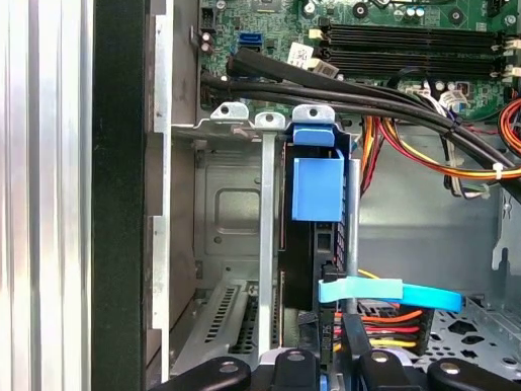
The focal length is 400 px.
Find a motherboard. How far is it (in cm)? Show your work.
Position in the image: (363, 3)
Opposite edges: (200, 21), (517, 21)
Size in the image = 517 − 200 = 317 px
Physical size ≈ 24.5 cm
Distance from the camera = focal length × physical size ÷ size in the image = 400 × 24.5 ÷ 317 = 30.9 cm
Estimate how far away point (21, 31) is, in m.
0.309
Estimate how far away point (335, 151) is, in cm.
17.2
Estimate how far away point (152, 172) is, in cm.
15.2
